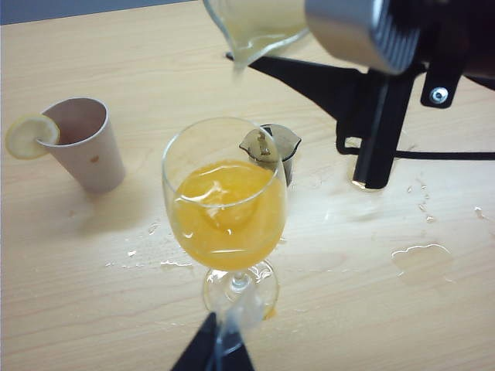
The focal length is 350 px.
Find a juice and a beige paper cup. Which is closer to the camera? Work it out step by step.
Juice: at (227, 231), depth ≈ 20.2 cm
Beige paper cup: at (87, 150), depth ≈ 35.7 cm
Comparison: 20.2 < 35.7
Closer: juice
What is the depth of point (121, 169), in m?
0.423
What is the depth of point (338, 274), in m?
0.358
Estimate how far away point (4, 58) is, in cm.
59.0
